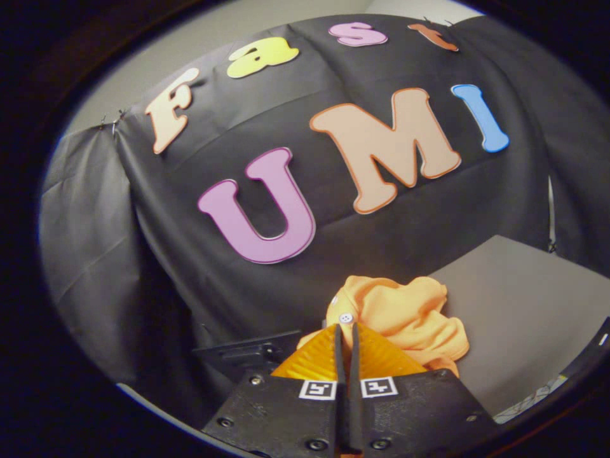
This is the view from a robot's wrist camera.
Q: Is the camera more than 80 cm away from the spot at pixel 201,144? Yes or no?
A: no
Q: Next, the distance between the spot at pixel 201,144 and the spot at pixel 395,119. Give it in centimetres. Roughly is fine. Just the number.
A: 51
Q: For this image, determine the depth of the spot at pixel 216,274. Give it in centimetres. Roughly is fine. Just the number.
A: 57
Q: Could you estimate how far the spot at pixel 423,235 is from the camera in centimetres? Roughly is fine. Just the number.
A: 48
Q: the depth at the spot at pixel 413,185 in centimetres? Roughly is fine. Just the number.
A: 45
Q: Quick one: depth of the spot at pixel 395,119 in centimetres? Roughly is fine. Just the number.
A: 41
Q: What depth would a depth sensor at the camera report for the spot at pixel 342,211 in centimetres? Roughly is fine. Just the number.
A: 49
